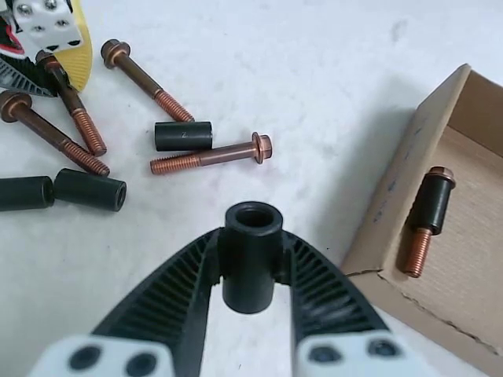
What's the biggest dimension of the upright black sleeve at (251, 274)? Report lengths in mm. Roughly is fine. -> 42 mm.
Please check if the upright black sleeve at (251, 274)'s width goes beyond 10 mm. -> Yes.
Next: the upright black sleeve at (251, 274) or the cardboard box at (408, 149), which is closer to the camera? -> The upright black sleeve.
